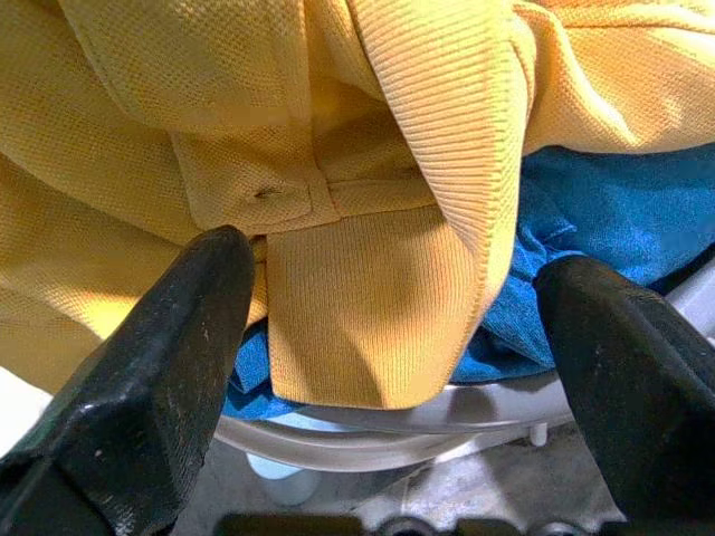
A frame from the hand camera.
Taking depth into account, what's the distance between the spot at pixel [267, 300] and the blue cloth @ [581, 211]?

8.8 cm

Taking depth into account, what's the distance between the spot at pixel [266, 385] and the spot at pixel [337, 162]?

6.9 cm

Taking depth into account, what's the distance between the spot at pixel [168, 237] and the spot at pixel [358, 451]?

15.5 cm

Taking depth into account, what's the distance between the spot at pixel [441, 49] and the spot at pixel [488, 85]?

0.8 cm

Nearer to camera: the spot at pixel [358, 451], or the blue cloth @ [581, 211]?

the blue cloth @ [581, 211]

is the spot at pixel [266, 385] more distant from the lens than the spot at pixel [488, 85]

yes

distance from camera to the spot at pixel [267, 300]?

12.5 cm

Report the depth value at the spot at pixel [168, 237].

11.4 cm

